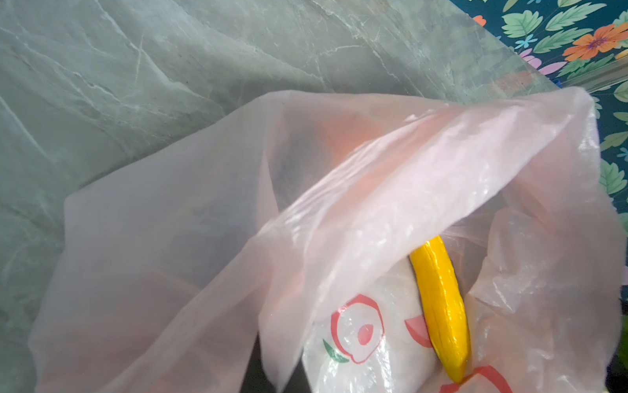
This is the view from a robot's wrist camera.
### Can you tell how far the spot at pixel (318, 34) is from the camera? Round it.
about 24 centimeters

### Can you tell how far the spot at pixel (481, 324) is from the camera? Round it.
about 24 centimeters

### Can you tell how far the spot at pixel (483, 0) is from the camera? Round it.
about 47 centimeters

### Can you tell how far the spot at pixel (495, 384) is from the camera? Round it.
about 22 centimeters

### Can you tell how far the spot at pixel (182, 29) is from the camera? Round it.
about 17 centimeters

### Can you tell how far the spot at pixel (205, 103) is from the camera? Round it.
about 17 centimeters

